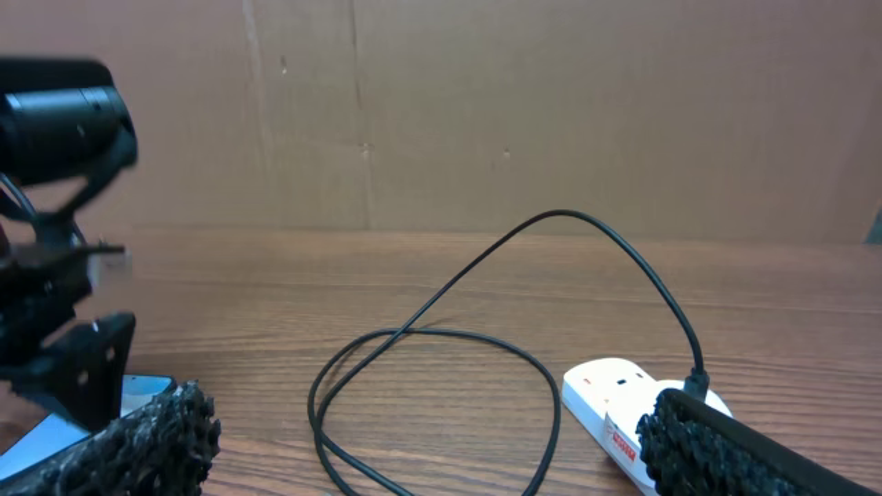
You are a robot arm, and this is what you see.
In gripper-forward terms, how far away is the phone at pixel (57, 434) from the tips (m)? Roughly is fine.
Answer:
0.16 m in the pointing direction.
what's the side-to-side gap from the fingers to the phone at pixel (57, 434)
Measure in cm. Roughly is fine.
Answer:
Just about 27 cm to the left.
